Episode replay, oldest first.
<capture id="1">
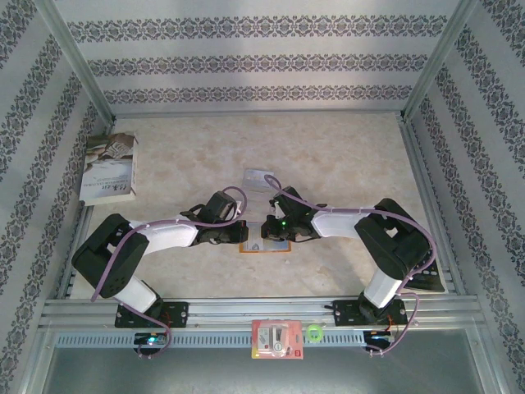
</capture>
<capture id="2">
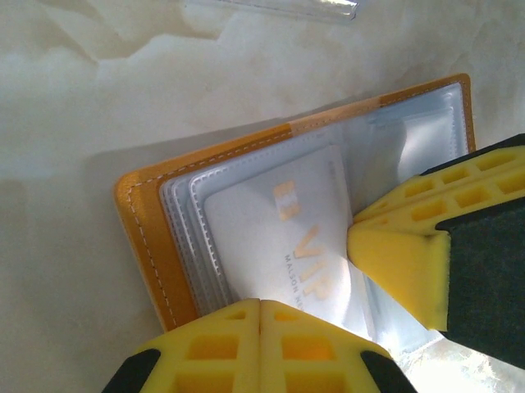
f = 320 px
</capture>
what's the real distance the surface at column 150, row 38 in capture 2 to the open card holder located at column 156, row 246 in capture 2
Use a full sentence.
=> Going straight from the surface at column 150, row 38 in capture 2 to the open card holder located at column 156, row 246 in capture 2 covers 6cm.
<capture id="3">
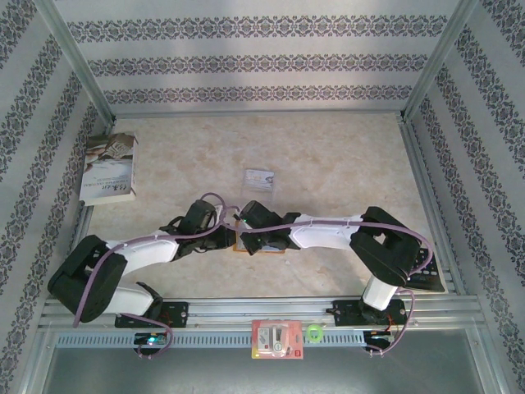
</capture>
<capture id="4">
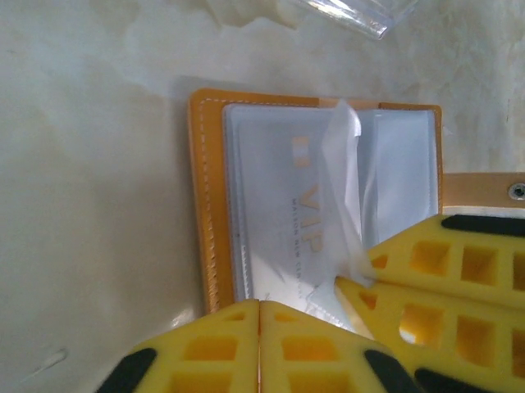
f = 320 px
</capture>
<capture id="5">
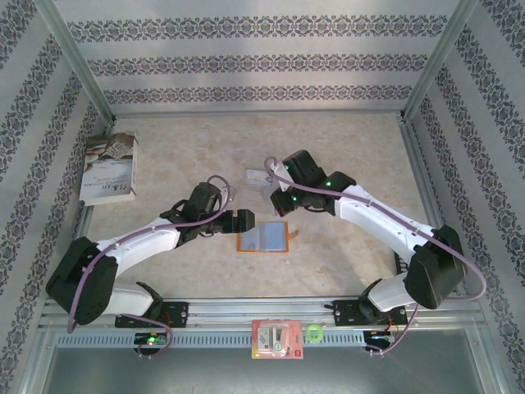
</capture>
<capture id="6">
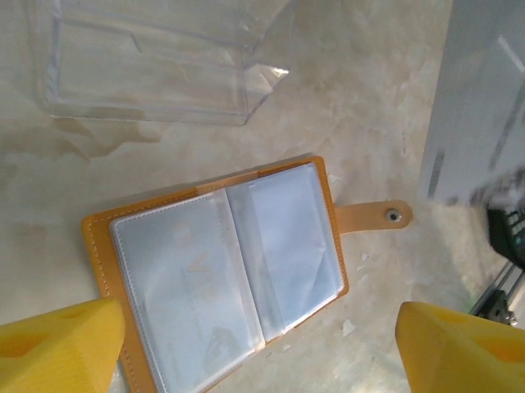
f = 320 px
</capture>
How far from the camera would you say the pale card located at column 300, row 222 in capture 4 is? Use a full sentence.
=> The image puts the pale card located at column 300, row 222 in capture 4 at a depth of 12cm.
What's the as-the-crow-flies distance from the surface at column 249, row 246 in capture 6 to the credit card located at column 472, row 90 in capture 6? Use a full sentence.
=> The actual distance between the surface at column 249, row 246 in capture 6 and the credit card located at column 472, row 90 in capture 6 is close to 13cm.
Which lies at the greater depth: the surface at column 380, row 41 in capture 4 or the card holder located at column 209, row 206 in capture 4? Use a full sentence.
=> As for the surface at column 380, row 41 in capture 4 and the card holder located at column 209, row 206 in capture 4, the farther away is the surface at column 380, row 41 in capture 4.
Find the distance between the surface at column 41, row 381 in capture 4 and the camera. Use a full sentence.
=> The surface at column 41, row 381 in capture 4 sits 8cm from the camera.
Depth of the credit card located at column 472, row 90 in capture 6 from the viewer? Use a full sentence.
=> In camera coordinates, the credit card located at column 472, row 90 in capture 6 has a depth of 10cm.
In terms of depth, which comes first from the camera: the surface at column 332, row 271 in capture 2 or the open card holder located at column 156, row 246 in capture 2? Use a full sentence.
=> Of the surface at column 332, row 271 in capture 2 and the open card holder located at column 156, row 246 in capture 2, the lower depth value goes to the open card holder located at column 156, row 246 in capture 2.
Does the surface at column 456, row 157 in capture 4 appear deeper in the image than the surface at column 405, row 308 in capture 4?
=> Yes
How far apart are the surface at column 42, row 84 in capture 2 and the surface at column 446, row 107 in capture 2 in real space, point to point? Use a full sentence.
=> The straight-line distance between the surface at column 42, row 84 in capture 2 and the surface at column 446, row 107 in capture 2 is 15cm.
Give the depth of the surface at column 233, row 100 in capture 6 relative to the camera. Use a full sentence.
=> The surface at column 233, row 100 in capture 6 sits 19cm from the camera.
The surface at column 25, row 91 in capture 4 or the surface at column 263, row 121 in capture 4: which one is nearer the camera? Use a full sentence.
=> Of the surface at column 25, row 91 in capture 4 and the surface at column 263, row 121 in capture 4, the one in front from the camera's view is the surface at column 25, row 91 in capture 4.
